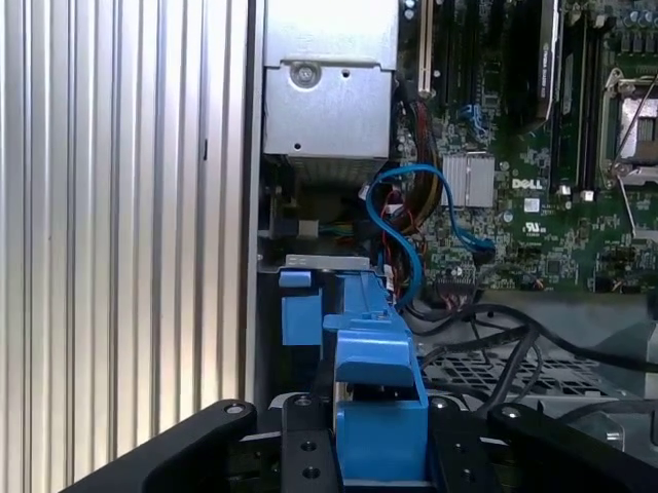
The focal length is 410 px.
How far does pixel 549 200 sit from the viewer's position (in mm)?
351

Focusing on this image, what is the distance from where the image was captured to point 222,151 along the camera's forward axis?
361 millimetres

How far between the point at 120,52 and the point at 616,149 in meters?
0.44

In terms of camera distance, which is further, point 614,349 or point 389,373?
point 614,349

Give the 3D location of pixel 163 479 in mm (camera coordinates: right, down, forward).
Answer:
(-35, 48, 85)

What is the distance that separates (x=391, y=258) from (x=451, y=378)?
0.11m

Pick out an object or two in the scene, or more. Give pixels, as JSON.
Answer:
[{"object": "blue cable", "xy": [408, 250]}]

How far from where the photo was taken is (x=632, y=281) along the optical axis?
1.157 feet

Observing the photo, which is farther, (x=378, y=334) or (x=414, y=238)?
(x=414, y=238)

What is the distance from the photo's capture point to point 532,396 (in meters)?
0.28

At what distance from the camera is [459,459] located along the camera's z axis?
9.0cm

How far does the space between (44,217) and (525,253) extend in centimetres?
42.3

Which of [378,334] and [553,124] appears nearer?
[378,334]

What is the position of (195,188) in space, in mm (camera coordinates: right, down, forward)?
(-118, -56, 361)

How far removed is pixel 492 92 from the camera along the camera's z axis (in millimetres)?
344

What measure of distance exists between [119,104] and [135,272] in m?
0.15

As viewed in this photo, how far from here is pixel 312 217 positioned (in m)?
0.34

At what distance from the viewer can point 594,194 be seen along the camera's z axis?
1.103 feet
